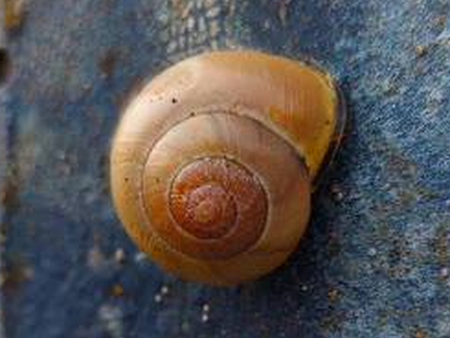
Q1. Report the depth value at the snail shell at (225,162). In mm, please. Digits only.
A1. 88

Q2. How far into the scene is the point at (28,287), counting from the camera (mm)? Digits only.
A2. 111

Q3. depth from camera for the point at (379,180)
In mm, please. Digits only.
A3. 93

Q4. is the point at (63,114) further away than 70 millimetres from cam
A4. yes

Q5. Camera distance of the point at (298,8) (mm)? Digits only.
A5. 95

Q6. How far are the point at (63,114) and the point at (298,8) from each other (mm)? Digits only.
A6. 25

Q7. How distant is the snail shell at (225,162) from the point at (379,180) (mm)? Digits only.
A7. 13

